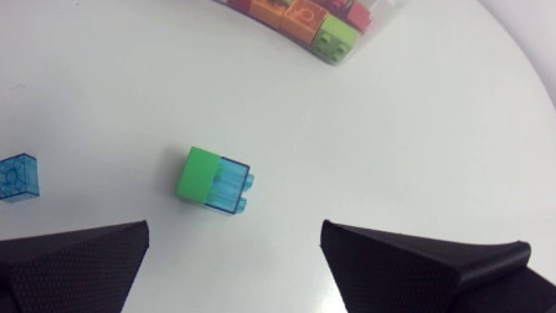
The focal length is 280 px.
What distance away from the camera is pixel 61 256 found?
45 millimetres

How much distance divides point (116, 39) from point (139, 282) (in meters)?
0.203

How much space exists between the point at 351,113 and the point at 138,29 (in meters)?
0.203

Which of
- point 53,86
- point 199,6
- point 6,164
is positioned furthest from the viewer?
point 199,6

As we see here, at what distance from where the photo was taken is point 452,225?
23.9 cm

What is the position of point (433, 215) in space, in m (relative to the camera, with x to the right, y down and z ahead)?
(0.149, 0.055, 0.235)

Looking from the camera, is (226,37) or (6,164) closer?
(6,164)

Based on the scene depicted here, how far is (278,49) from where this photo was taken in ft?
0.775

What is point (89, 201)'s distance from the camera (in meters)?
0.169

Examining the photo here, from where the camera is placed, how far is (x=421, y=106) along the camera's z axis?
0.262 m

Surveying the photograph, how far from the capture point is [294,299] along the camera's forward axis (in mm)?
188

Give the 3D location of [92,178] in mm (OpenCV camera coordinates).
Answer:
(-134, 16, 173)

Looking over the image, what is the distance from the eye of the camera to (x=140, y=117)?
0.633ft

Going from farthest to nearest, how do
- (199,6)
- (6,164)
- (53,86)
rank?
(199,6) → (53,86) → (6,164)

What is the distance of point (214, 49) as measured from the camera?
22.1 cm

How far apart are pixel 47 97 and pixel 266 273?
22.9cm

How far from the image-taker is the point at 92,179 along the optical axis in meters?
0.173

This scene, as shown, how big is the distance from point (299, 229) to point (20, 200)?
22.2 cm

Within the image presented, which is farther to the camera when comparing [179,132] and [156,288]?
[179,132]

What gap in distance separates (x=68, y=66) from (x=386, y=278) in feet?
0.870

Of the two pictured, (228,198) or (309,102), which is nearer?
(228,198)

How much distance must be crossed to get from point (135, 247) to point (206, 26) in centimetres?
20.3

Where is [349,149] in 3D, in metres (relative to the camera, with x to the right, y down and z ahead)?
(0.059, -0.006, 0.228)
